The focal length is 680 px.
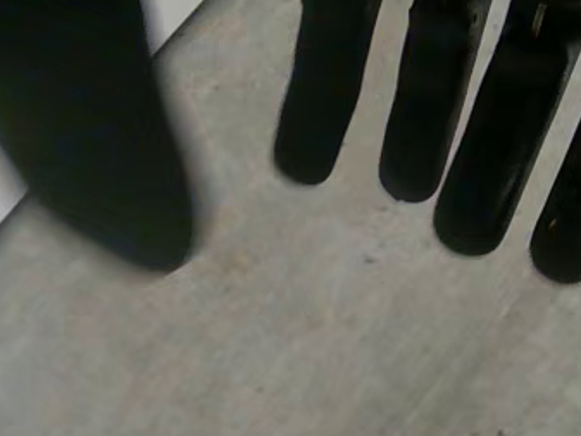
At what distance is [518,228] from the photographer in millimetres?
654

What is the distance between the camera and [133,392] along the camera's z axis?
72.8cm

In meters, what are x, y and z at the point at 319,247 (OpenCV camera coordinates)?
(0.032, 0.032, 0.725)

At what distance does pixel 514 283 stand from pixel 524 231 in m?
0.056

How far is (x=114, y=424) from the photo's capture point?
718mm

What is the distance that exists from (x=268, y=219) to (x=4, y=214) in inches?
14.25

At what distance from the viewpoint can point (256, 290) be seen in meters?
0.729

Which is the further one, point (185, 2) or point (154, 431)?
point (185, 2)

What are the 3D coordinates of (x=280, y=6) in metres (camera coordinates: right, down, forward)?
(-0.011, -0.273, 0.911)

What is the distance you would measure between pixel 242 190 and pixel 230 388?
0.232 meters

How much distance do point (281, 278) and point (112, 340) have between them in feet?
0.678

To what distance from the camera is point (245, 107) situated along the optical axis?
2.798 feet

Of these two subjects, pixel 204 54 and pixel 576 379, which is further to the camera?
pixel 204 54

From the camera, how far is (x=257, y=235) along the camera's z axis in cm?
76.2

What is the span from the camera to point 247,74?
0.877 meters

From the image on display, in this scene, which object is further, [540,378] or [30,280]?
[30,280]

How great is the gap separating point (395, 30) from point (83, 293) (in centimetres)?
48.4

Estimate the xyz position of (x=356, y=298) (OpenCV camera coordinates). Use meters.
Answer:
(0.067, 0.082, 0.681)

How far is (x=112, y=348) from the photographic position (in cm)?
76.3

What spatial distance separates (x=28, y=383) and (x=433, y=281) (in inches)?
18.62

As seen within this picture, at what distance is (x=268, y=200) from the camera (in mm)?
778
